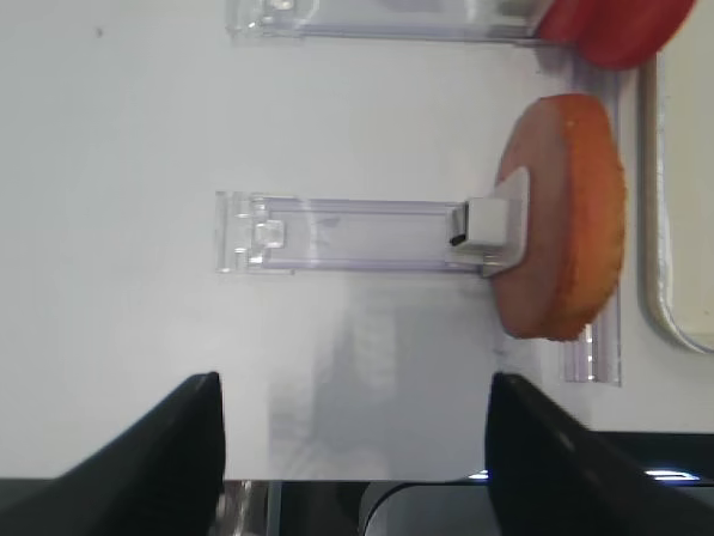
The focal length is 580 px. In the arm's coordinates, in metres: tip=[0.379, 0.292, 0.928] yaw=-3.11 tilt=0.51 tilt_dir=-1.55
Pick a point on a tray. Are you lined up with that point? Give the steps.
Tray: at (685, 92)
Going straight down, the gripper lands at: (348, 363)
Error right in the picture ≈ 0.167 m
Error up in the picture ≈ 0.131 m
Picture right, in the arm's axes = (cos(yaw), sin(yaw)) = (cos(-3.11), sin(-3.11)) = (-1.000, -0.032)
Picture up, in the arm's axes = (-sin(yaw), cos(yaw)) = (0.032, -1.000)
Move = error right × picture right + error up × picture up = 0.167 × (-1.000, -0.032) + 0.131 × (0.032, -1.000) = (-0.163, -0.136) m
Target = tip + move = (0.379, 0.292) + (-0.163, -0.136) = (0.216, 0.156) m
Distance to move = √((-0.163)² + (-0.136)²) = 0.212 m
Lined up (within 0.02 m)? 0.212 ≥ 0.02, so no
